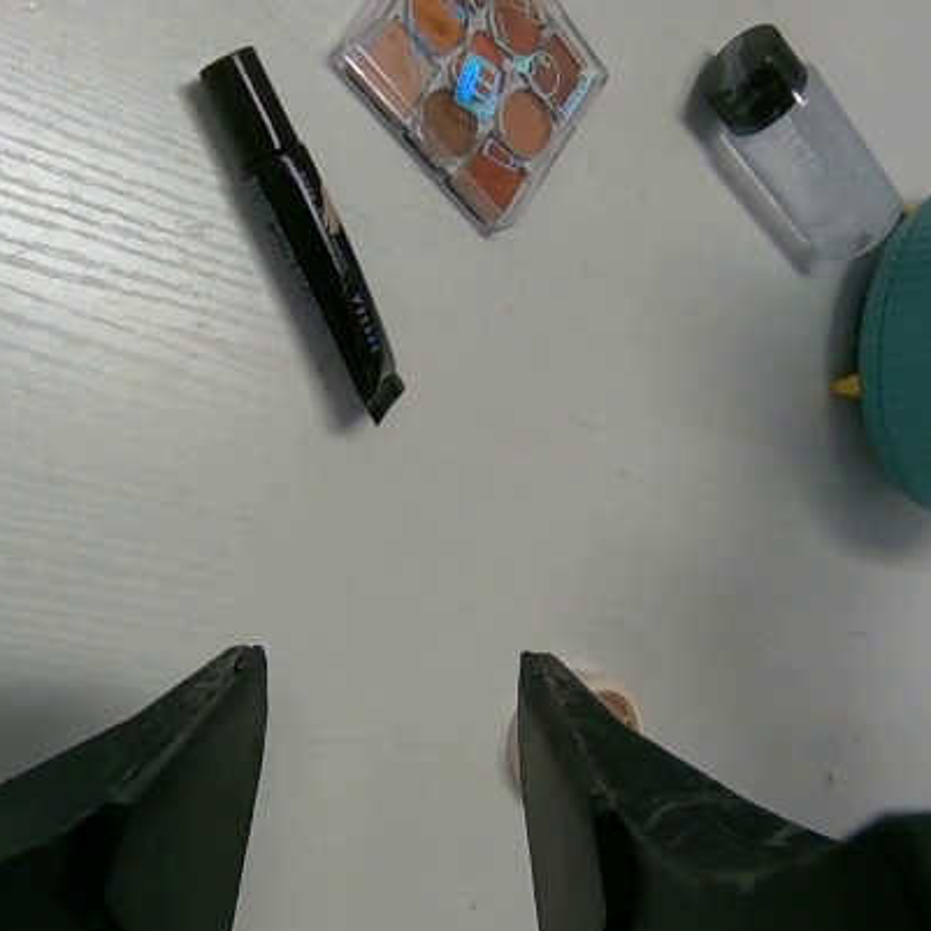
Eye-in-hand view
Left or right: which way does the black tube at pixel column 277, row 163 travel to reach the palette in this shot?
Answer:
Right
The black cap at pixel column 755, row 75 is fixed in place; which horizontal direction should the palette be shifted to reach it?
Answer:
Right
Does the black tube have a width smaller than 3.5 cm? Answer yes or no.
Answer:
Yes
